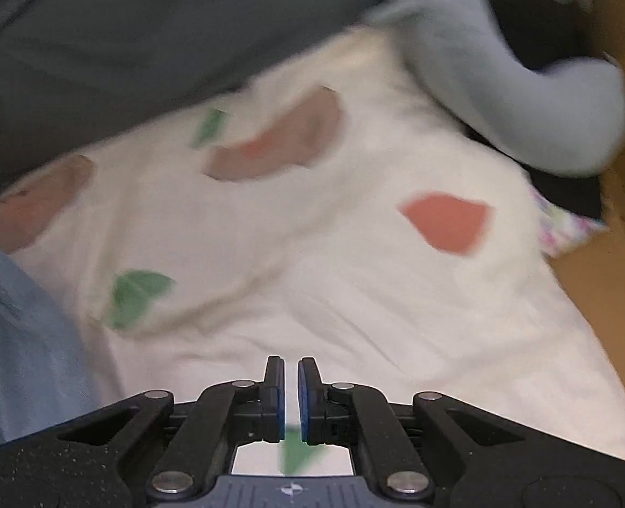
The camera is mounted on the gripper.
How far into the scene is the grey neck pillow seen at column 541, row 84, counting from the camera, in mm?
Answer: Maybe 295 millimetres.
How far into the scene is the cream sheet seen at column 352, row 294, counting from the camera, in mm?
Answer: Maybe 335 millimetres.
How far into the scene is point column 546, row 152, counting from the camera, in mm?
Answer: Maybe 319 millimetres.
